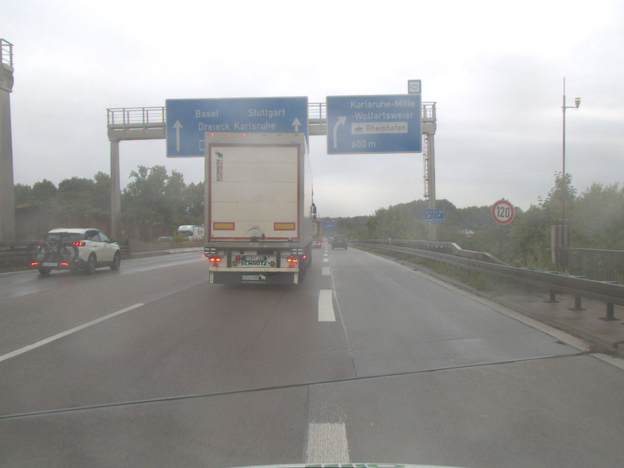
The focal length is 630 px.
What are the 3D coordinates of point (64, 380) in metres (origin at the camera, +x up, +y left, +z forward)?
(-1.41, 2.49, 6.39)

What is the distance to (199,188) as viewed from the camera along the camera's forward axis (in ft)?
50.3

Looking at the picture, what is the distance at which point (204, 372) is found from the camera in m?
6.87

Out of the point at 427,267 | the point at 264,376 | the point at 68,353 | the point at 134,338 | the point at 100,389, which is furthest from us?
the point at 427,267

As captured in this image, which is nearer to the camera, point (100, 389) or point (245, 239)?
point (100, 389)

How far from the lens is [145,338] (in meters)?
8.96

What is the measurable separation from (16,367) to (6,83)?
22795 mm

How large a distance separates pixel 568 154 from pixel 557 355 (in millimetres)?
11719

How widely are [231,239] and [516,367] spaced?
9.38m

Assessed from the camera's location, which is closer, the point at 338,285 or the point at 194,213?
the point at 194,213

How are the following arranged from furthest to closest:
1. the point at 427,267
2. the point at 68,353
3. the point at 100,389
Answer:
the point at 427,267
the point at 68,353
the point at 100,389

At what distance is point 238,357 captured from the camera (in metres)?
7.70

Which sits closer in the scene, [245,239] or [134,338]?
[134,338]

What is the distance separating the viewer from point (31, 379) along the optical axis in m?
6.47

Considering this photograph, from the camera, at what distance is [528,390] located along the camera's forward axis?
6075 millimetres

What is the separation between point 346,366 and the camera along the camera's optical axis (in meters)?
7.15

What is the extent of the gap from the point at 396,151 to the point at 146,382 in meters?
34.6

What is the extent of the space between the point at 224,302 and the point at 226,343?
4.85 metres

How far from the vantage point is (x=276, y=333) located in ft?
31.1

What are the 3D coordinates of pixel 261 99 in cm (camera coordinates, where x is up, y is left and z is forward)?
(809, 318, 3973)

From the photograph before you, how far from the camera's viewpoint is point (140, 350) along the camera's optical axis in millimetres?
8136

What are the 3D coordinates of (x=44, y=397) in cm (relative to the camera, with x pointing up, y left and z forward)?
(-141, 241, 572)

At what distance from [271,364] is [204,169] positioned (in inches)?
349
